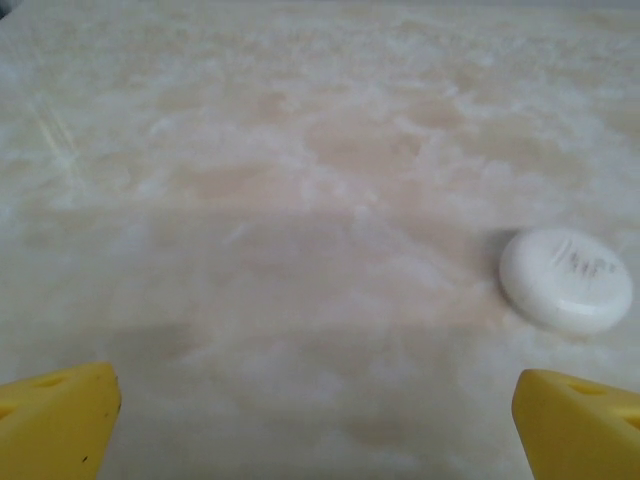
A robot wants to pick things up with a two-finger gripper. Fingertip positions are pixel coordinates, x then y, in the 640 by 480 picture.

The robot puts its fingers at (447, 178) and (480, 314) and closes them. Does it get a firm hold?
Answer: No

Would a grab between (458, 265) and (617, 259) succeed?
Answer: Yes

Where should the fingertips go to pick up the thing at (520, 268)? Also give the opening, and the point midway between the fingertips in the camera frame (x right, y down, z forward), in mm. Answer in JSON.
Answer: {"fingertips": [[482, 239], [638, 346]], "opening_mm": 71, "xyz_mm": [103, 19, 168]}

